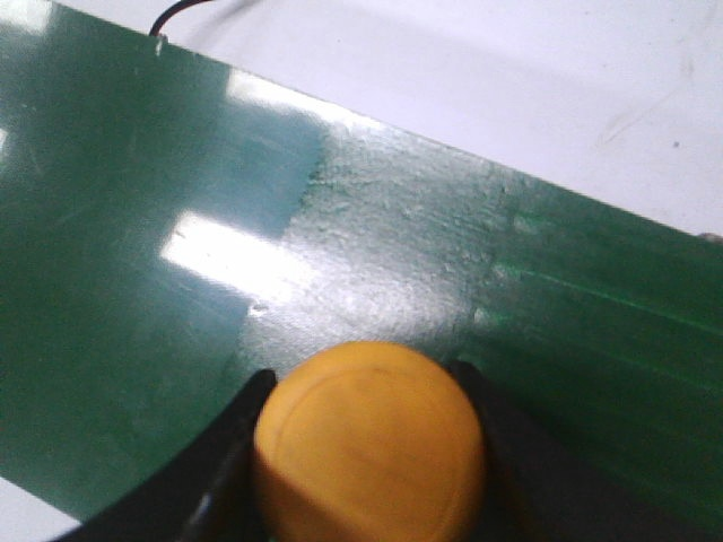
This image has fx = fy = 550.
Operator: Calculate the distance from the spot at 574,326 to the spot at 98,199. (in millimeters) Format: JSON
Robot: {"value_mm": 155}
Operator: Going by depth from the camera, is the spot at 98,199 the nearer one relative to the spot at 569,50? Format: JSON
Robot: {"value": true}
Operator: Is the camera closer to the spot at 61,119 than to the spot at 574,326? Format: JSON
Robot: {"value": false}
